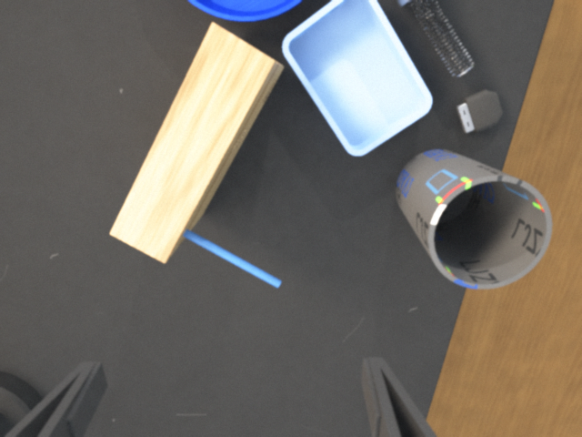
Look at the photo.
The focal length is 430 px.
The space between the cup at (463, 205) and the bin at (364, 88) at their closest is 2.7 centimetres.
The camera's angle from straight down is 18°.
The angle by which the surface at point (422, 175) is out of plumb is 2°.
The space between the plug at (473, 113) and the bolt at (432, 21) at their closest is 1.8 centimetres.
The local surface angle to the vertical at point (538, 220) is 1°.
